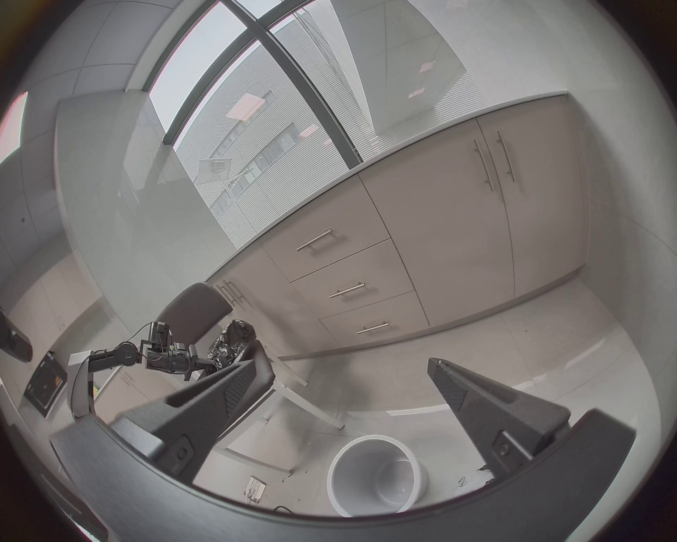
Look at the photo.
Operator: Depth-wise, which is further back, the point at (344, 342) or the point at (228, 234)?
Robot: the point at (228, 234)
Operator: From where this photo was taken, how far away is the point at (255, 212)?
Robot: around 116.4cm
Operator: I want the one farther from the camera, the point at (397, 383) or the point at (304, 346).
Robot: the point at (304, 346)
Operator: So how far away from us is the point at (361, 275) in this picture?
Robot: around 65.4cm
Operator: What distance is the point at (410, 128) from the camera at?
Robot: around 70.0cm
